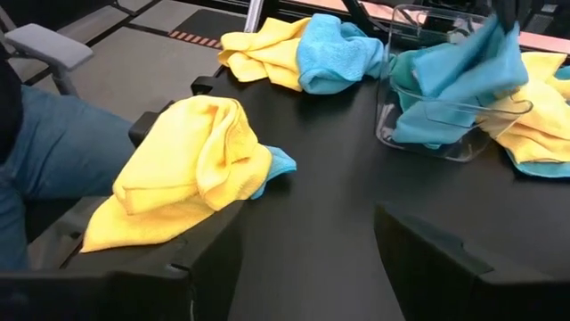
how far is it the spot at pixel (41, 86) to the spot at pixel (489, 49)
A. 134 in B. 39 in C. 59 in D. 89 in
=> D
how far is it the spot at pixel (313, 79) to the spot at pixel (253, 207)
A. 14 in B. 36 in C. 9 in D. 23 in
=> C
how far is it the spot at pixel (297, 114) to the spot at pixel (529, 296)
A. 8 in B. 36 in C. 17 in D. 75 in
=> C
